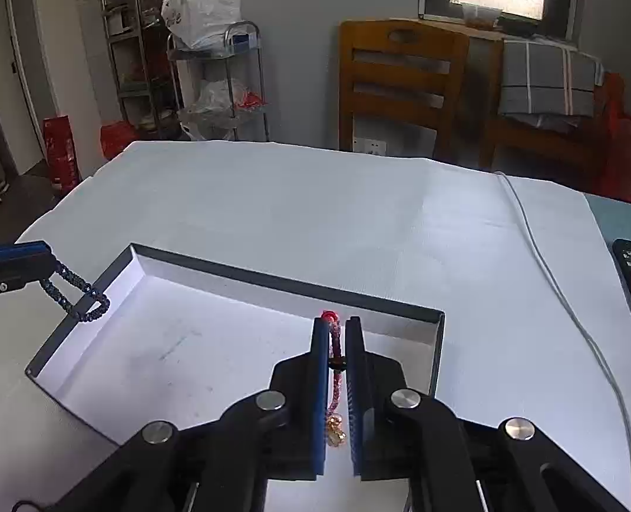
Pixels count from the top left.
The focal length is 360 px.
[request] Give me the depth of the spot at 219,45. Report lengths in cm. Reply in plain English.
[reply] In camera coordinates, the spot at 219,45 has a depth of 96.3 centimeters.
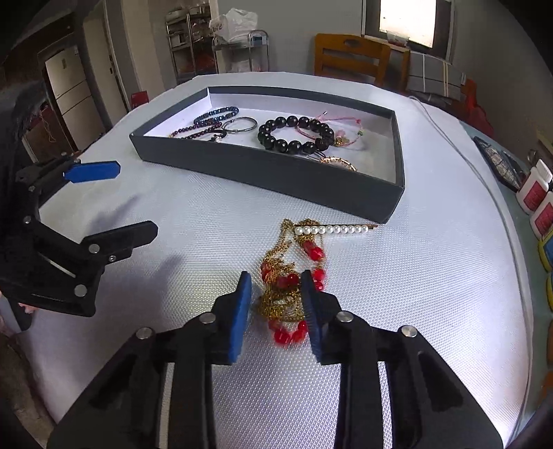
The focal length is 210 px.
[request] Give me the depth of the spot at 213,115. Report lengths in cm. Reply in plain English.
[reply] In camera coordinates, the spot at 213,115 has a depth of 29.4 centimeters.
